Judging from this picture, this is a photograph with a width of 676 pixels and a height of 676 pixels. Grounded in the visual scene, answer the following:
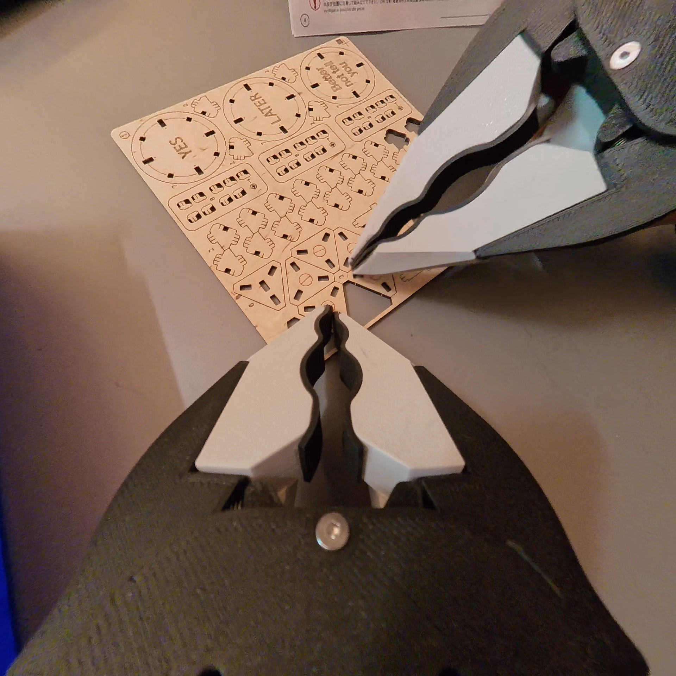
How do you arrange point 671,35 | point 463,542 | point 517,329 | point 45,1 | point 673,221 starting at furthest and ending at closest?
point 45,1, point 517,329, point 673,221, point 671,35, point 463,542

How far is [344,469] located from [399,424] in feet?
0.255

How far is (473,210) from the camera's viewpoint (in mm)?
110

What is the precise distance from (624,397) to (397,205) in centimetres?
17.3

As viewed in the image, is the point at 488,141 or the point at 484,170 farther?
the point at 484,170

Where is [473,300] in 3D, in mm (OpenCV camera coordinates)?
(82, -23, 171)

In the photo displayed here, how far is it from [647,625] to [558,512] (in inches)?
2.38

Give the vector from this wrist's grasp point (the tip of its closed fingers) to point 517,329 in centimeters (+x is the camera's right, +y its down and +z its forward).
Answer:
(10.7, 0.9, 1.6)

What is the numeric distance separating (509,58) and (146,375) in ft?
0.648

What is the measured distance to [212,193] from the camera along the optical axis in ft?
0.556

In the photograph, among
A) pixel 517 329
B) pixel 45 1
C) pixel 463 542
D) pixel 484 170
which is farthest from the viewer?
pixel 45 1

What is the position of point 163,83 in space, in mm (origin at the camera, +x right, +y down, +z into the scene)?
(-115, -167, 187)

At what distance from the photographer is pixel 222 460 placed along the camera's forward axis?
66 millimetres

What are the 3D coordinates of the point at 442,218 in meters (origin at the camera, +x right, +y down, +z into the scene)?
(0.043, -0.049, 0.117)

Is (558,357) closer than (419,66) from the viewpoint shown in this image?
Yes

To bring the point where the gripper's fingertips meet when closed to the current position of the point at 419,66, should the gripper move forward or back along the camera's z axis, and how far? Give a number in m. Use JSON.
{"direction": "forward", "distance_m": 0.065}

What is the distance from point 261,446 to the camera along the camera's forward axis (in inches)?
2.70

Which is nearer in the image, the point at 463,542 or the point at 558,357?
the point at 463,542

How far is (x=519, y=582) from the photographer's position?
44mm

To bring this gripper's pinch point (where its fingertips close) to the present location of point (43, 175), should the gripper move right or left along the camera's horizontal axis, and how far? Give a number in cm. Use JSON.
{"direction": "left", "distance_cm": 16.7}

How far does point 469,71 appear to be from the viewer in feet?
0.347

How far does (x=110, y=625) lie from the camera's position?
0.131 ft

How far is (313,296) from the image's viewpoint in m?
0.159

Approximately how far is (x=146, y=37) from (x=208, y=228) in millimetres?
157

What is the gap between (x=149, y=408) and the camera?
137 mm

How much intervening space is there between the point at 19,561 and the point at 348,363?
0.521 ft

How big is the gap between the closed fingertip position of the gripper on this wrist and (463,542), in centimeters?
11.7
